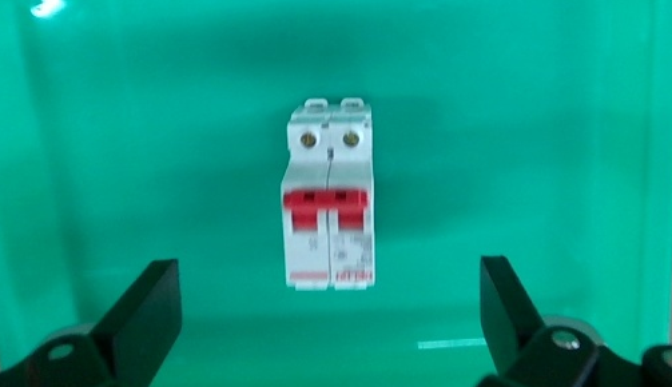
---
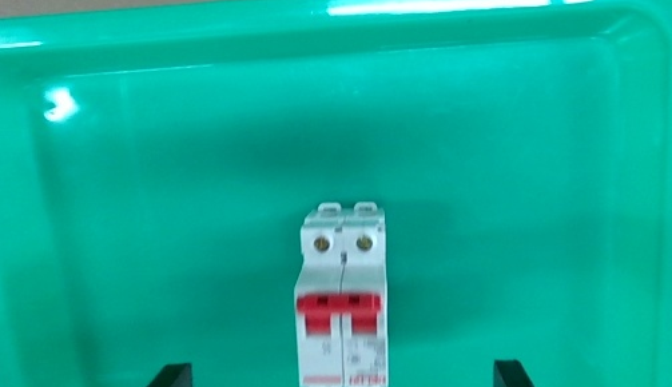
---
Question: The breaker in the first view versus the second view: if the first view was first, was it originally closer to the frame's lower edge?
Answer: No.

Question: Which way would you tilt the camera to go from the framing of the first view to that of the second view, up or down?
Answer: Up.

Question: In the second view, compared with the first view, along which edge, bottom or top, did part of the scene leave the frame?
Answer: Bottom.

